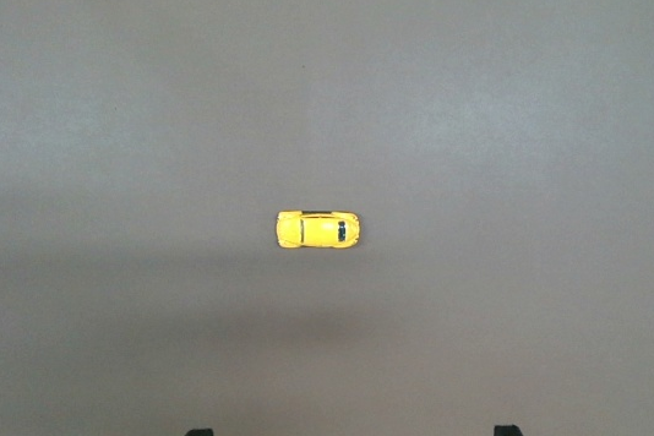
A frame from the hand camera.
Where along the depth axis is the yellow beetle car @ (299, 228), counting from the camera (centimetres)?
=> about 58.1 cm
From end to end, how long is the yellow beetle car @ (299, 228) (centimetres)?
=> about 10.3 cm
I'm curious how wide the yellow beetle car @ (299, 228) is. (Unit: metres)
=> about 0.044 m
